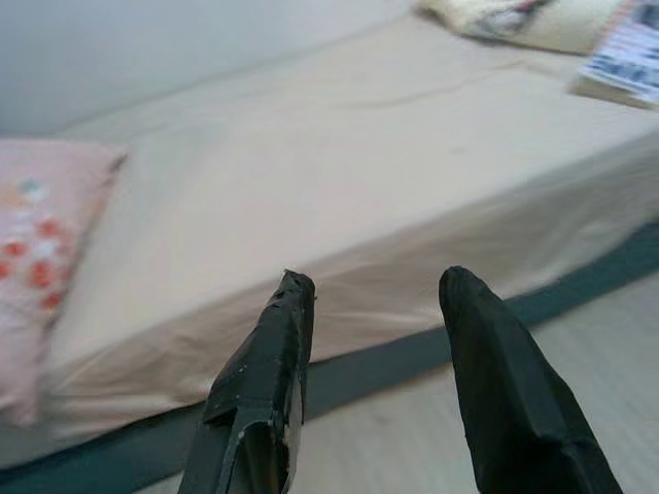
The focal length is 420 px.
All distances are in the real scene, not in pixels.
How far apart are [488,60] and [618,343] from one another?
2.199 feet

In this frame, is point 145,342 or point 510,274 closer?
point 145,342

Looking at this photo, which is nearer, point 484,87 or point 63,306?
point 63,306

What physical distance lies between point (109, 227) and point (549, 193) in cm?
78.1

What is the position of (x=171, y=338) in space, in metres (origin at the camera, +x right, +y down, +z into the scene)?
(-0.237, 0.137, 0.611)

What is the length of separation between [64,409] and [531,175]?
799 mm

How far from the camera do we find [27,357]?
57.0 centimetres

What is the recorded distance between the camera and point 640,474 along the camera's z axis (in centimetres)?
70.2

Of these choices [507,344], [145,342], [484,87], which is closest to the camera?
[507,344]

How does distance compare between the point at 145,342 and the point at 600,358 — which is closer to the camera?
the point at 145,342

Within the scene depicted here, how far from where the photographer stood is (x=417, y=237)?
0.64 meters

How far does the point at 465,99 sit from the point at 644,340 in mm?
616

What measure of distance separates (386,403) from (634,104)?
72.5 cm

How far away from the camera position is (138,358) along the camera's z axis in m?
0.61

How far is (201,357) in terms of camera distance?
2.113 ft

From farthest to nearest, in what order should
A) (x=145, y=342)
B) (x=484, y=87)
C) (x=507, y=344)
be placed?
(x=484, y=87) > (x=145, y=342) > (x=507, y=344)

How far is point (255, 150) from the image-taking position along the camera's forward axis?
874 millimetres

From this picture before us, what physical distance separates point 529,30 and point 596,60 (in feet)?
0.63

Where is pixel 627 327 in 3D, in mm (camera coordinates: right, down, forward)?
(620, 178, 886)

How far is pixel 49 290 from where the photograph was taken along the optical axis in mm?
638

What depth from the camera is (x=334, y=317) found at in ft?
2.21

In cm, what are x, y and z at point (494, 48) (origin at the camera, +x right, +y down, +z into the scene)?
(37.2, -45.3, 97.2)

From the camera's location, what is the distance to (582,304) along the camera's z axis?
0.95 meters
